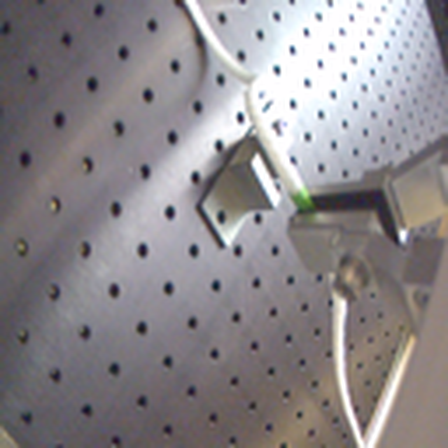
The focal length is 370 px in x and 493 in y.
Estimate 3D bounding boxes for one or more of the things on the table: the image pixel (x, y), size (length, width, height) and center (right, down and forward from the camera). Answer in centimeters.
- metal bracket: [246, 183], [5.3, 3.0, 2.9], [1.4, -1.6, 23.7] cm

